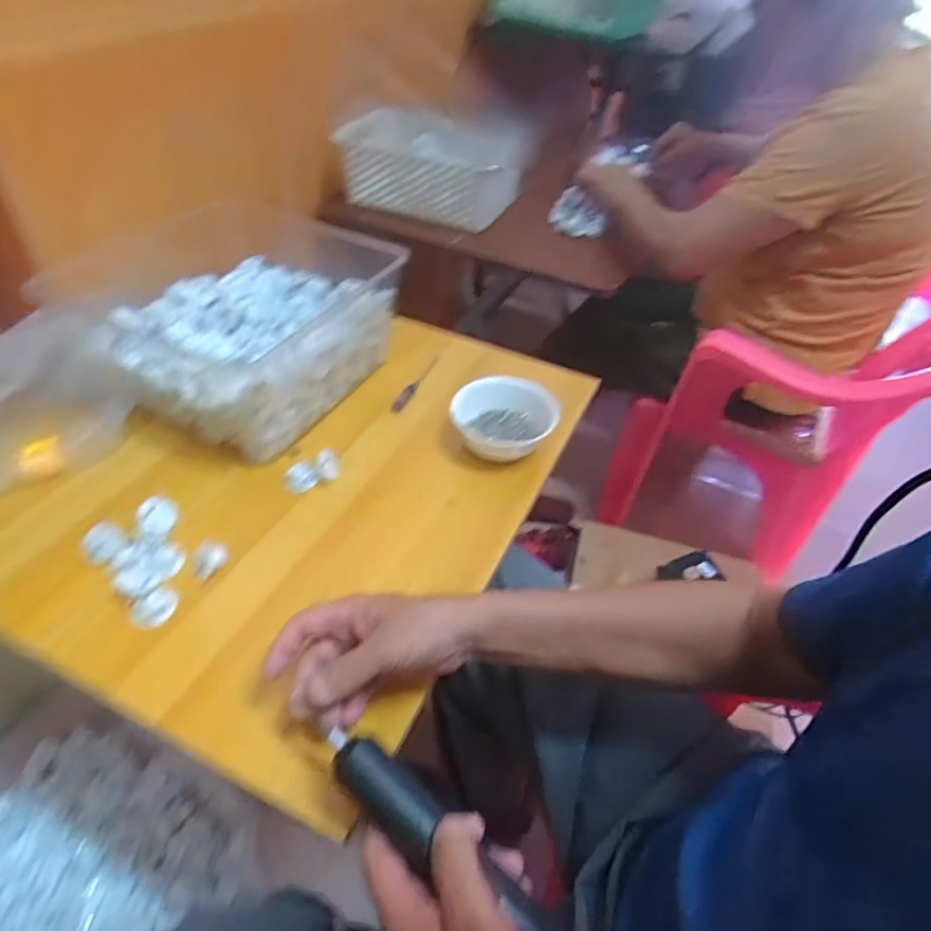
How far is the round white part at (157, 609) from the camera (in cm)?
51.0
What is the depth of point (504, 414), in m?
0.655
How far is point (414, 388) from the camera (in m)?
0.740
